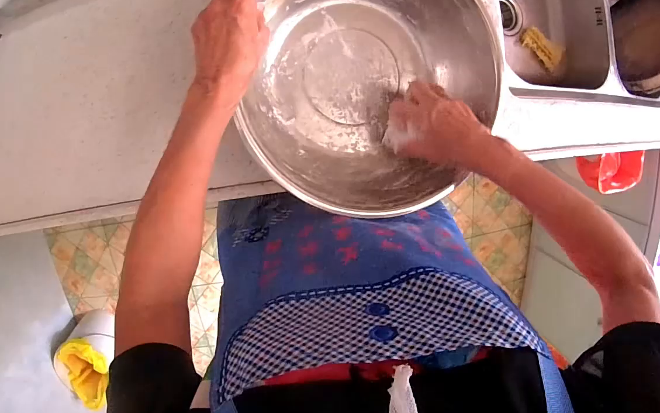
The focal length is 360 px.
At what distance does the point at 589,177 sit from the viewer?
764mm

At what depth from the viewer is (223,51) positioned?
0.27 meters

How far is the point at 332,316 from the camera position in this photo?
238 mm

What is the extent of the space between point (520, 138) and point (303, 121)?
350 millimetres

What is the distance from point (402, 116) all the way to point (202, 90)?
0.778 ft

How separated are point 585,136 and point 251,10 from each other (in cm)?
64.5

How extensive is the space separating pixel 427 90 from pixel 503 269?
1595 mm

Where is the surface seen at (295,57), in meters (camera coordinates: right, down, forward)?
(-0.042, -0.186, 0.420)

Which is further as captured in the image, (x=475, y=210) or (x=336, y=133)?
(x=475, y=210)

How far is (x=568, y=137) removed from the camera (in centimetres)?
55.3

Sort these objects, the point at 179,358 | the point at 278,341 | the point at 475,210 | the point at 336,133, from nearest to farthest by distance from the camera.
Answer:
the point at 278,341 → the point at 179,358 → the point at 336,133 → the point at 475,210

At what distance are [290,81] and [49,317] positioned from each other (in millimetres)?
1323

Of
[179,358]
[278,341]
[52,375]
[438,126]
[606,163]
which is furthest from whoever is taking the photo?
[52,375]

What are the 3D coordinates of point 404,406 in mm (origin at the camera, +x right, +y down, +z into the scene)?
(37, 99, 156)

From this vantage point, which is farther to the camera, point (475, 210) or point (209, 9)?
point (475, 210)

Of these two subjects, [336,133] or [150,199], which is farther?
[336,133]

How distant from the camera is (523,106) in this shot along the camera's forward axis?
19.82 inches

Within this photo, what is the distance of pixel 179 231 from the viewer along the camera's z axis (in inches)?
10.93

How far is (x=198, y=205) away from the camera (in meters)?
0.29

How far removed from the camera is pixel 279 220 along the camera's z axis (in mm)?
411

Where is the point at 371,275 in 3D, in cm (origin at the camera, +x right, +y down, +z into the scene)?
(3.2, 5.4, 27.5)

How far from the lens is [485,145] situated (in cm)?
32.6

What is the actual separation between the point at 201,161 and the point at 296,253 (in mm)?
124
